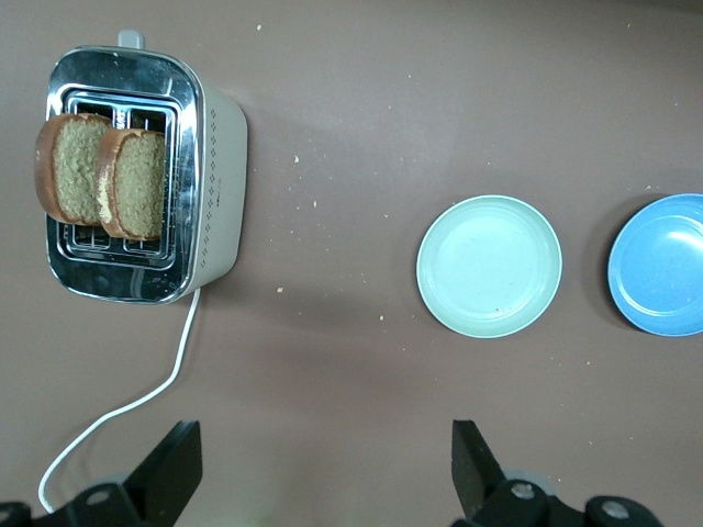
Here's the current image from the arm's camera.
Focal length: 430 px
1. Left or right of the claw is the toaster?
left
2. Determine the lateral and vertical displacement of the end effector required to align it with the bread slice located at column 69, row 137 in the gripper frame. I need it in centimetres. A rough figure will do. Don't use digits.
twenty-five centimetres left, sixteen centimetres up
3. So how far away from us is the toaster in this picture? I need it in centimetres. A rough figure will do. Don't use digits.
forty centimetres
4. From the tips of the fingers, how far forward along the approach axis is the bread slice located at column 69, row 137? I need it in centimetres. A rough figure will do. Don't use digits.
twenty-three centimetres
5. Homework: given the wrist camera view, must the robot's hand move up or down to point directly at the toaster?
up
